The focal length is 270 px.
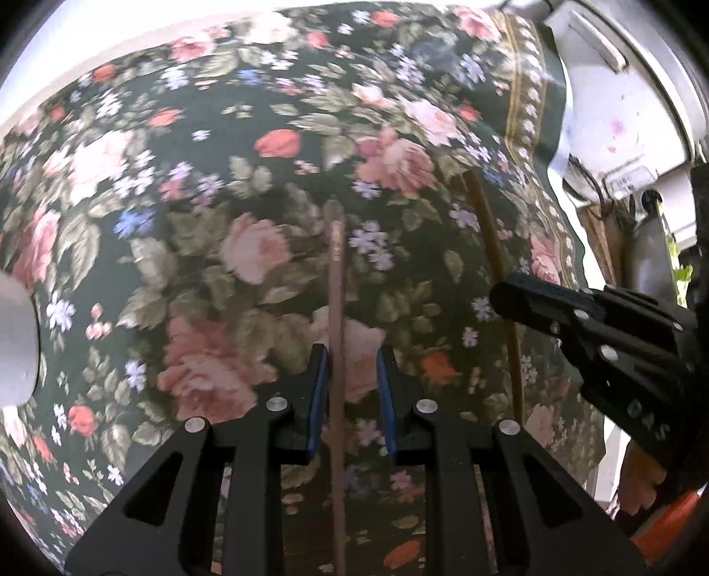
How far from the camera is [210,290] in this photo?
4.62 inches

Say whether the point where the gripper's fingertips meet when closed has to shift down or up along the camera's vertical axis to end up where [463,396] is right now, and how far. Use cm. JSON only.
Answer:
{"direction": "down", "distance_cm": 2.8}

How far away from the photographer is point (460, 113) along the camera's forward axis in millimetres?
210

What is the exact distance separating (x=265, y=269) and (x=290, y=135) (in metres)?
0.088

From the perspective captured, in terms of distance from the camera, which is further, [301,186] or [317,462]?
[301,186]

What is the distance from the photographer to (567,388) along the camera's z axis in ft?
0.591

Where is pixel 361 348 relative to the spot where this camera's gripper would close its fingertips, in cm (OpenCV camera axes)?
(0.3, -0.4, 0.0)

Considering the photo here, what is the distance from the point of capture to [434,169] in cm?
17.5

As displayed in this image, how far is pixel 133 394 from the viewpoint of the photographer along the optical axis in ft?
0.304

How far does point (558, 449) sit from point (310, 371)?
248 millimetres

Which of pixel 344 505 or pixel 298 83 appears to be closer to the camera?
pixel 344 505

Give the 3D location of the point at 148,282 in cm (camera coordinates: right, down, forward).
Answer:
(-10.3, -0.2, 10.7)

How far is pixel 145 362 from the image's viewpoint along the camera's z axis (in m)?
0.099

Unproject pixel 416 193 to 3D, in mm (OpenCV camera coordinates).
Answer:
(38, -58, 162)

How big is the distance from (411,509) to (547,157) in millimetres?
344

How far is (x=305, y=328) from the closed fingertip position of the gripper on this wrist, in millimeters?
28

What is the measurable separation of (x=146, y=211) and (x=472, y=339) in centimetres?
19.7

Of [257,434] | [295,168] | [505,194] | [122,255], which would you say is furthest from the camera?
[505,194]

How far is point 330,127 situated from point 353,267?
99mm

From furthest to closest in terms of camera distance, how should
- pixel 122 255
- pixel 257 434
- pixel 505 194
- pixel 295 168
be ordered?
pixel 505 194, pixel 295 168, pixel 122 255, pixel 257 434

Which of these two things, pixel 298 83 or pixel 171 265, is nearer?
pixel 171 265

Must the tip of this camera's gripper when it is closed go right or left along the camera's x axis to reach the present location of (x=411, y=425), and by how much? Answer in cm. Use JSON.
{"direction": "right", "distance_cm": 1.7}

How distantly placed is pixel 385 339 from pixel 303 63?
221mm

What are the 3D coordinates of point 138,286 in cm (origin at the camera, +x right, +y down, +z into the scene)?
(-10.9, 0.0, 10.5)

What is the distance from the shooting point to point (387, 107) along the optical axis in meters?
0.180

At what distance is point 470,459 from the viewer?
0.177 feet

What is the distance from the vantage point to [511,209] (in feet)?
0.631
